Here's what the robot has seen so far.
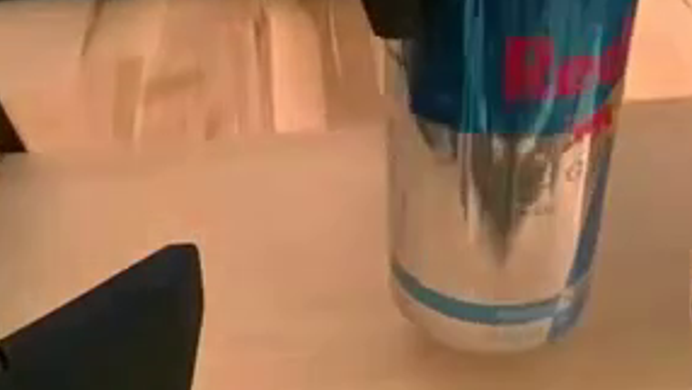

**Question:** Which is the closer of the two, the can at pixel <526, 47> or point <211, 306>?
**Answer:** the can at pixel <526, 47>

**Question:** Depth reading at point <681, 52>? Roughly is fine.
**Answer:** approximately 50 centimeters

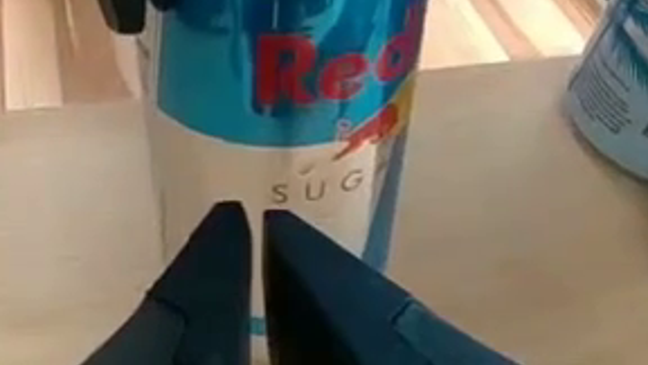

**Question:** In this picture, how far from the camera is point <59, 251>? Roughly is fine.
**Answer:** approximately 19 centimeters

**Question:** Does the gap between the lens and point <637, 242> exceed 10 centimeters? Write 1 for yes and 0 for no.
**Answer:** 1

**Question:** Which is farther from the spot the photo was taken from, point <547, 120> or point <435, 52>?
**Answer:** point <435, 52>

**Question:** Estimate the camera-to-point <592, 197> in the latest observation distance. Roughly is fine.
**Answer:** approximately 22 centimeters

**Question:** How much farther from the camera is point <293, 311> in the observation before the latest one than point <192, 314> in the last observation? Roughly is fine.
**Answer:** 16 centimeters

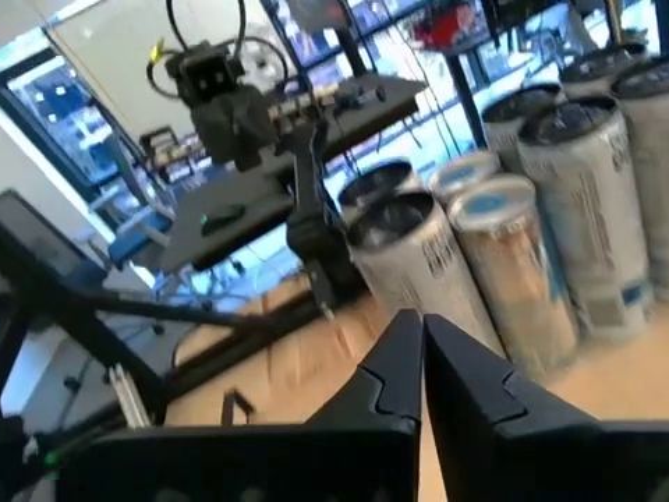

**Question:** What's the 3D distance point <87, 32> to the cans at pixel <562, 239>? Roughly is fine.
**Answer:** approximately 349 centimeters

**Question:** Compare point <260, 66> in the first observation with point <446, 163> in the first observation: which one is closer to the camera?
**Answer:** point <446, 163> in the first observation

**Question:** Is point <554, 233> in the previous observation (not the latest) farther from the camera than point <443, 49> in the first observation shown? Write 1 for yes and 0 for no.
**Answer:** 1

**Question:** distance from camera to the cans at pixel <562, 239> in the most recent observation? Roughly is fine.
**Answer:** approximately 25 centimeters

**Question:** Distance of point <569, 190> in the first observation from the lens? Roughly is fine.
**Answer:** approximately 17 centimeters

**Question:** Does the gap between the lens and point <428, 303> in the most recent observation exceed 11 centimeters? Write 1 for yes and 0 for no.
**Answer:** 1

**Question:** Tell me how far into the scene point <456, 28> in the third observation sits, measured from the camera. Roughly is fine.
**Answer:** approximately 234 centimeters

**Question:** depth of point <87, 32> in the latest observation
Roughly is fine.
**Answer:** approximately 300 centimeters

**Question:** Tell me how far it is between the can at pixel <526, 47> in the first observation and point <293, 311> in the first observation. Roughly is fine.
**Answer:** approximately 12 centimeters

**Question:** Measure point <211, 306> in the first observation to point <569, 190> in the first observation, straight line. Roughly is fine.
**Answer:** approximately 12 centimeters

